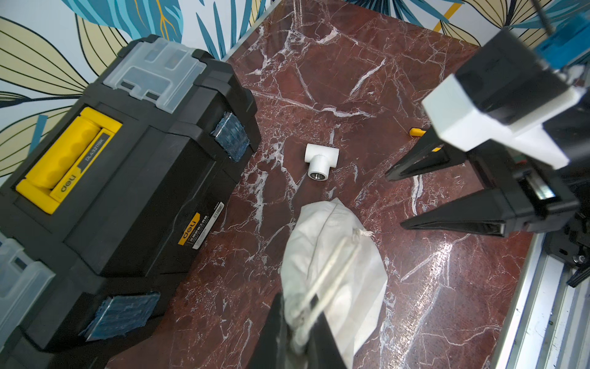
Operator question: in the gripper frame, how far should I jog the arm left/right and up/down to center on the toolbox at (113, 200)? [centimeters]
19.9 cm left, 3.0 cm down
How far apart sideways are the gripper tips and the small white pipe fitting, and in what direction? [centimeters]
4.8 cm right
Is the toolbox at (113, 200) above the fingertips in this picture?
Yes
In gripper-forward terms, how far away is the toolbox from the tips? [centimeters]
Roughly 13.2 cm
